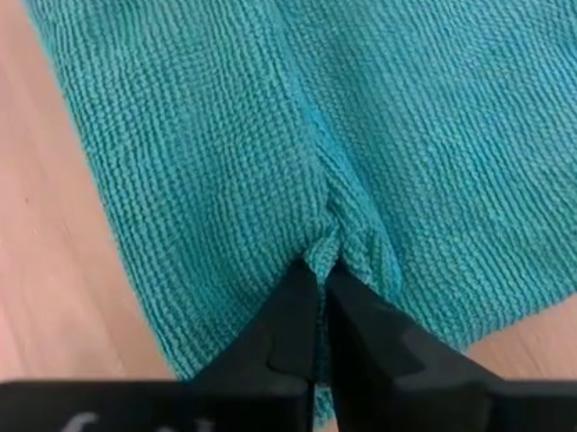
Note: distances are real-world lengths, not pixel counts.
The distance of the point at (107, 136) from the point at (486, 105) is about 9.3 centimeters.
Looking through the camera, the point at (486, 105) is about 11.1 centimeters away.
Looking through the camera, the point at (185, 107) is about 10.9 centimeters away.
In this image, the depth of the point at (107, 136) is roughly 10.8 centimeters.
